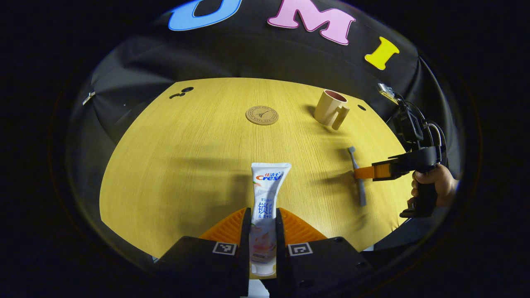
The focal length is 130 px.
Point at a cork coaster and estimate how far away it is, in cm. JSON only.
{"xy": [262, 115], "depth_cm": 34.0}
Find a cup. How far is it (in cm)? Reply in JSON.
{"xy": [332, 111], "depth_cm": 31.6}
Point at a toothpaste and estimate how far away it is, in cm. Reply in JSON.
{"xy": [269, 173], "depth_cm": 14.8}
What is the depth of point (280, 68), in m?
0.474
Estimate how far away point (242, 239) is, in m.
0.075
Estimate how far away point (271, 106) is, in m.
0.376
